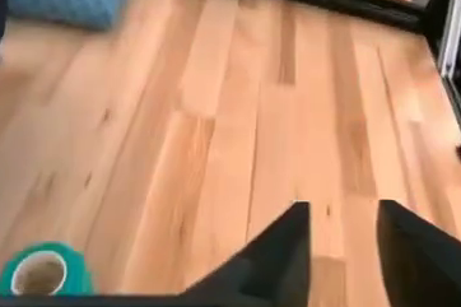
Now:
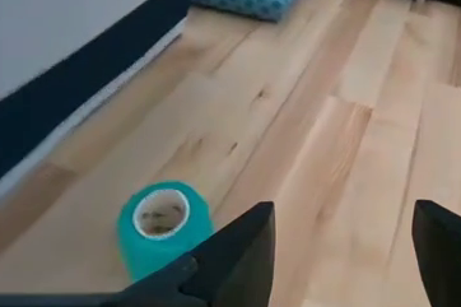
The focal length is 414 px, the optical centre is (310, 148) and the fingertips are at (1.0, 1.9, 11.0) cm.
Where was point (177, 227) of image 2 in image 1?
[58, 288]
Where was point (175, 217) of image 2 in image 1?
[53, 279]
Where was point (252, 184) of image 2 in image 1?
[114, 215]
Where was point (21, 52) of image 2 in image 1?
out of view
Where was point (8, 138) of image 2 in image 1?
out of view
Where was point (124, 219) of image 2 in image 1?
[1, 289]
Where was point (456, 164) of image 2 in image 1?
[290, 162]
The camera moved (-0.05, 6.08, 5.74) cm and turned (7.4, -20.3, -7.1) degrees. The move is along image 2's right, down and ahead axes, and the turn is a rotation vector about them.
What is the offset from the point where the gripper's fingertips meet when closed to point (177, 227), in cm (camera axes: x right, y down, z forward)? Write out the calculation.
Same point in image 1: (58, 288)
Lens distortion: small
Corrected for the turn = (58, 288) rotated by (-7.4, 20.3, 7.1) degrees = (206, 305)
Disparity in y = 305 - 227 = 78 px
Pixels from centre = 305 - 148 = 157 px
Depth = (focal length * move down - pixels from centre * move ahead) / disparity = (414 * 6.08 - 157 * 5.74) / 78 = (2517.12 - 901.18) / 78 = 1615.94 / 78 = 20.7 cm
Right of the camera = (x - centre x) * depth / focal length = (177 - 310) * 20.7 / 414 = -6.6 cm
Down from the camera = (y - centre y) * depth / focal length = (227 - 148) * 20.7 / 414 = 3.9 cm
Offset = (right, down, depth) - fingertips = (-6.6, 3.9, 20.7) - (1.0, 1.9, 11.0) = (-7.6, 2.0, 9.7) cm
Would the fingertips close on that exact spot? no
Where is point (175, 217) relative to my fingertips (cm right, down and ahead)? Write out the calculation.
Same point in image 1: (53, 279)
Lens distortion: small
Corrected for the turn = (53, 279) rotated by (-7.4, 20.3, 7.1) degrees = (204, 296)
Disparity in y = 296 - 217 = 79 px
Pixels from centre = 296 - 148 = 148 px
Depth = (focal length * move down - pixels from centre * move ahead) / disparity = (414 * 6.08 - 148 * 5.74) / 79 = (2517.12 - 849.52) / 79 = 1667.6 / 79 = 21.1 cm
Right of the camera = (x - centre x) * depth / focal length = (175 - 310) * 21.1 / 414 = -6.9 cm
Down from the camera = (y - centre y) * depth / focal length = (217 - 148) * 21.1 / 414 = 3.5 cm
Offset = (right, down, depth) - fingertips = (-6.9, 3.5, 21.1) - (1.0, 1.9, 11.0) = (-7.9, 1.6, 10.1) cm
Would the fingertips close on that exact spot? no
